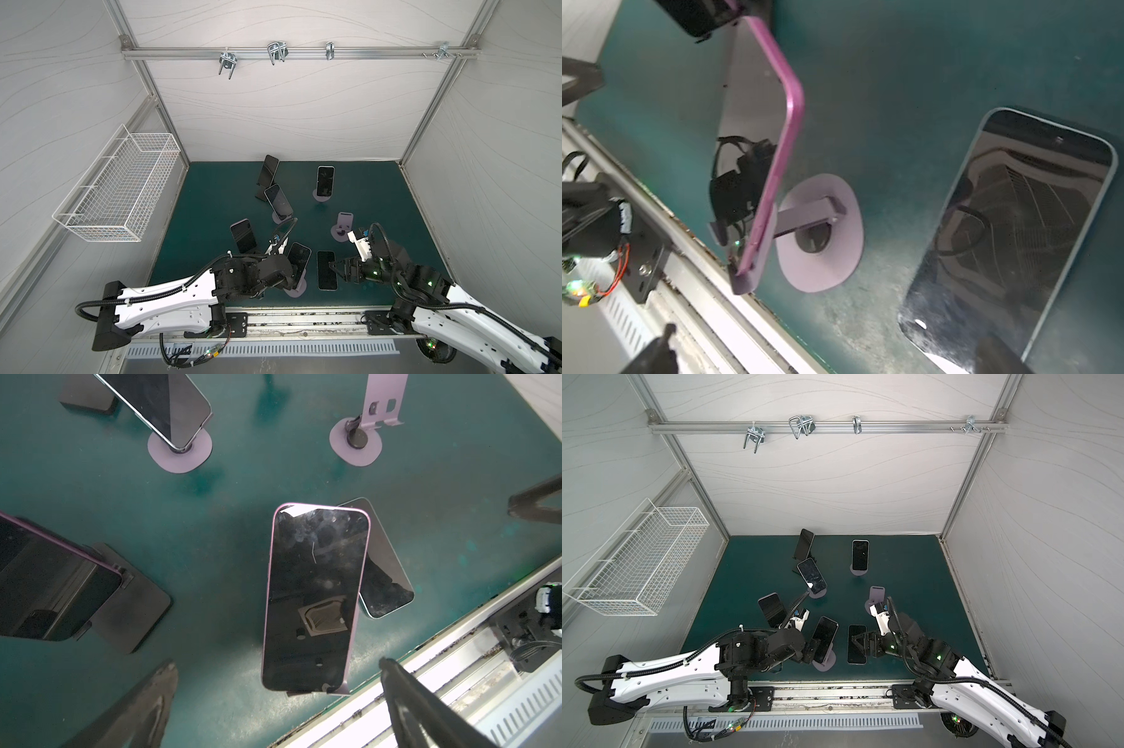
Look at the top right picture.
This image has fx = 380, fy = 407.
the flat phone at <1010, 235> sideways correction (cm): right by 11
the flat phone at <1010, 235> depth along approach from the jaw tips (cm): 11
